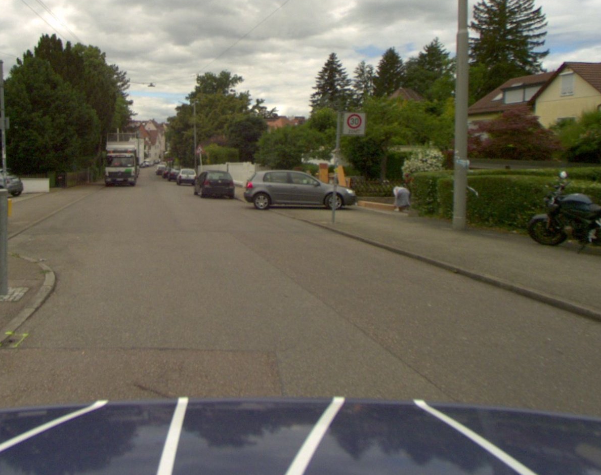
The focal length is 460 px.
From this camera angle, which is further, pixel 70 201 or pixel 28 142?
pixel 28 142

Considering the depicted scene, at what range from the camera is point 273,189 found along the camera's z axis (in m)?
17.4

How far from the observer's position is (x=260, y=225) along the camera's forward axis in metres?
13.2

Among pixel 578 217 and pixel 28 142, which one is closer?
pixel 578 217

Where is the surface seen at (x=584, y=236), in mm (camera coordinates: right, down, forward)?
(4447, -116, 9108)

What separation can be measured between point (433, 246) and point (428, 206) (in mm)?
5220

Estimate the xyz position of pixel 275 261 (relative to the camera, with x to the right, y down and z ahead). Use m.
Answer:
(-0.51, 0.41, 8.22)

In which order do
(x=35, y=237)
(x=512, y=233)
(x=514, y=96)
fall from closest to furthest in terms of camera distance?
1. (x=35, y=237)
2. (x=512, y=233)
3. (x=514, y=96)

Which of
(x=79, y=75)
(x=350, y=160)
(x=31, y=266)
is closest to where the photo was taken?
(x=31, y=266)

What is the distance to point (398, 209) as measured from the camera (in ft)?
67.6

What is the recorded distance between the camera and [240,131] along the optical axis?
1819 inches

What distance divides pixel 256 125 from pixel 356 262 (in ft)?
130

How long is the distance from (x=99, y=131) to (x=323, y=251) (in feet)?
80.9

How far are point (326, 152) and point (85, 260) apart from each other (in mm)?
21999

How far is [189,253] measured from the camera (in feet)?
28.0

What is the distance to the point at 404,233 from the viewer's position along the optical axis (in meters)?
12.1

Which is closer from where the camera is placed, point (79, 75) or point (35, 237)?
point (35, 237)

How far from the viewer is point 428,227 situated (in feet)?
43.4

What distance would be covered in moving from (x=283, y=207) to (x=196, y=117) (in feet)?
127

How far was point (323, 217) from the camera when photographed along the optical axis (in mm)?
15589

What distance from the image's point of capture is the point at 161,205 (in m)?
18.1

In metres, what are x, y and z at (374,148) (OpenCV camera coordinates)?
(4.06, -5.40, 29.17)

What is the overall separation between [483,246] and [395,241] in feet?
5.30
